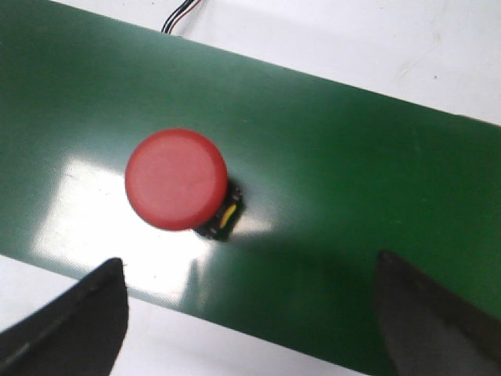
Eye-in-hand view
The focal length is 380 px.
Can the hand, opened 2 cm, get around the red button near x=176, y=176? no
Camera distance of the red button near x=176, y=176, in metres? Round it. 0.14 m
